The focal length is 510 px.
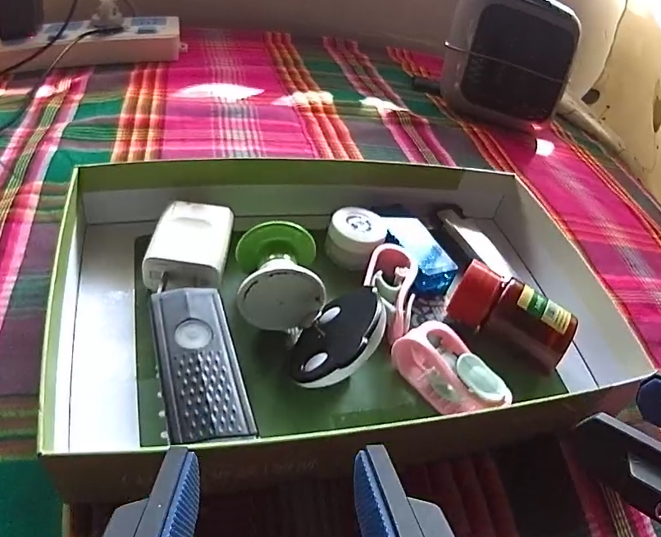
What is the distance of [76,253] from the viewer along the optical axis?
0.203 meters

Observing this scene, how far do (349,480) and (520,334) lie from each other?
0.319 feet

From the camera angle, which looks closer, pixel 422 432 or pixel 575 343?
pixel 422 432

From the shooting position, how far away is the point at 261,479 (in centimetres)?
14.6

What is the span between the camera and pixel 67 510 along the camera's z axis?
133 millimetres

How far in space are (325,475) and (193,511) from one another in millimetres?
65

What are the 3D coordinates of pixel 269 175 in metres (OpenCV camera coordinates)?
(-0.029, -0.046, 0.245)

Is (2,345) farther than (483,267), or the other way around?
(483,267)

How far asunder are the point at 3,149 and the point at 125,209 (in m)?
0.127

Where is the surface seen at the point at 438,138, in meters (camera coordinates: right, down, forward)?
(0.088, -0.105, 0.393)

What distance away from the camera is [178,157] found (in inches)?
11.46

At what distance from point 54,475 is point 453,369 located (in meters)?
0.143

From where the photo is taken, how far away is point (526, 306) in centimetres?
20.7

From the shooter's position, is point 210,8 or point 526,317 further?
point 210,8

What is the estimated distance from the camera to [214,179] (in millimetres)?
238

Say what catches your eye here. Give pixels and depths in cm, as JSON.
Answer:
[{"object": "shallow green cardboard tray", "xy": [274, 459], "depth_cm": 13.8}]

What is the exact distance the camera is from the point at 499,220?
304mm

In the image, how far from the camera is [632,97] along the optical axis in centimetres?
59.4
